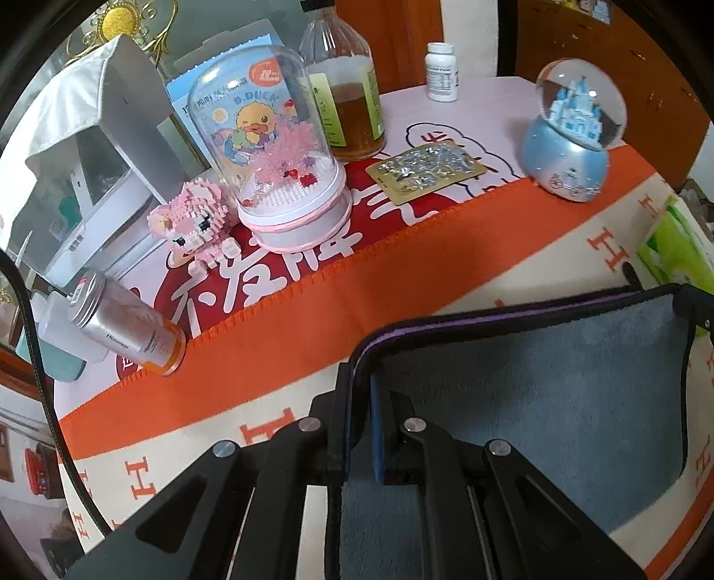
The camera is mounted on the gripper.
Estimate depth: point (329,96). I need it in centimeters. 21 centimeters
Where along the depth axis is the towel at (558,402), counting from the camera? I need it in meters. 0.14 meters
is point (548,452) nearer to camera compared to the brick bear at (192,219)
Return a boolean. true
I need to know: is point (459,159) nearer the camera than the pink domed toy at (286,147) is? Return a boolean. false
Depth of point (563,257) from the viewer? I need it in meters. 0.19 meters
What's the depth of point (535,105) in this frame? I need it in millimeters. 312 millimeters
